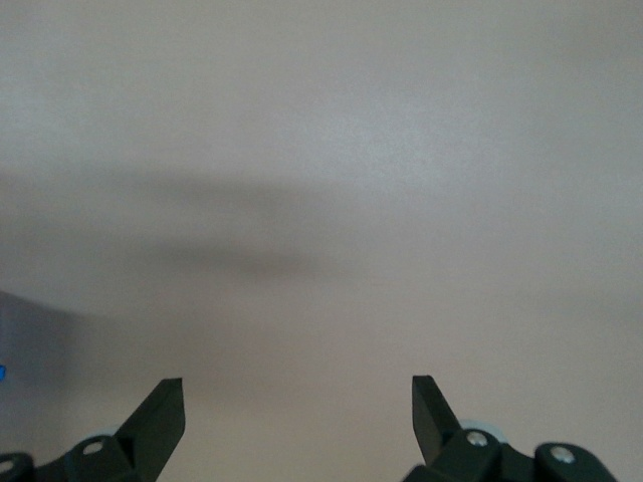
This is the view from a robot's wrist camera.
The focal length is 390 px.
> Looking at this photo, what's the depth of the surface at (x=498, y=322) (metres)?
0.541 metres from the camera.
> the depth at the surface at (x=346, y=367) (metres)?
The camera is 0.552 metres from the surface at (x=346, y=367).
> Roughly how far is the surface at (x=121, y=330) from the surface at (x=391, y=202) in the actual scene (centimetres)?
Roughly 41.0 centimetres in a straight line.
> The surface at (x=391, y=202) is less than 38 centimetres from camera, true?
No
